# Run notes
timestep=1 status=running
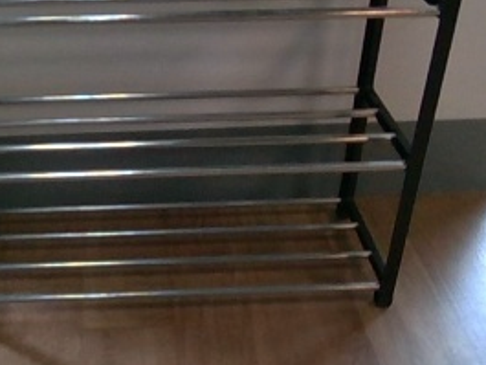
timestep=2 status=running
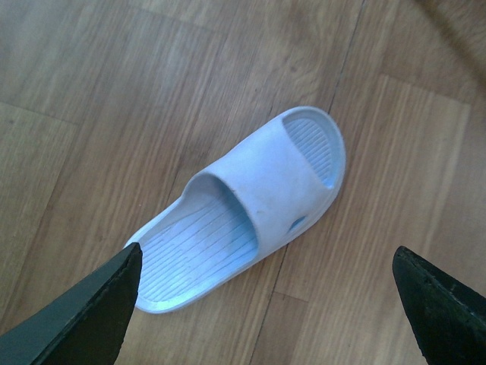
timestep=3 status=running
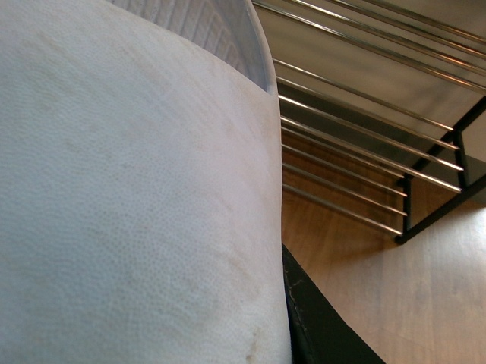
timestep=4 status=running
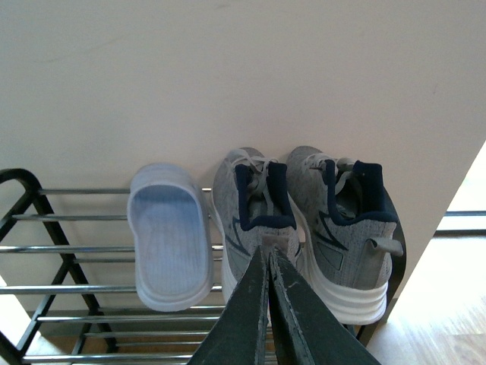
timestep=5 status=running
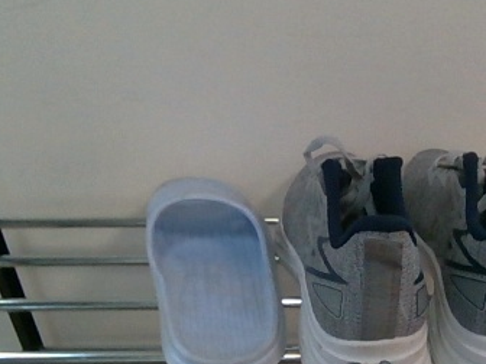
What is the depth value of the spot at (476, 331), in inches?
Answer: 11.5 inches.
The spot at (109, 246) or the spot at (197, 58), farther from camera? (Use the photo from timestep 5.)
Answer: The spot at (109, 246).
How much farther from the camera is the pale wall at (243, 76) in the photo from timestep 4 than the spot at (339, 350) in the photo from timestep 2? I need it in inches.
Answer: 4.3 inches.
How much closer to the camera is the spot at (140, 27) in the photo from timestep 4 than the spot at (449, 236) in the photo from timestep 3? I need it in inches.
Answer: 11.9 inches.
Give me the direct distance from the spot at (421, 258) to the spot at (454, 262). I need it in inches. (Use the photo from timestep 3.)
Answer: 2.9 inches.
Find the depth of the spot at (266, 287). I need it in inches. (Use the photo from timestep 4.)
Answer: 3.0 inches.
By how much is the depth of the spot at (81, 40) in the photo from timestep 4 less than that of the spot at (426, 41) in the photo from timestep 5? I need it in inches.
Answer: 4.2 inches.
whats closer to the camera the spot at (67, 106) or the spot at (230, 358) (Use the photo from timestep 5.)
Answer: The spot at (230, 358).
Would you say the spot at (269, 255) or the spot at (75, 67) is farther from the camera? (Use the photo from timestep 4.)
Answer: The spot at (75, 67).
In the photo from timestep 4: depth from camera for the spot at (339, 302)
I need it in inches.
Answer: 10.2 inches.
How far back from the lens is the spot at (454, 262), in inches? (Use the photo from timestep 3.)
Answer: 24.5 inches.
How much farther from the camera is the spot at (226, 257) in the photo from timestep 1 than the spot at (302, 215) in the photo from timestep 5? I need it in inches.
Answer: 19.8 inches.
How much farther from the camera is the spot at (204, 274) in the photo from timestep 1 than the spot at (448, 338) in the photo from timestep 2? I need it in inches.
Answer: 32.6 inches.
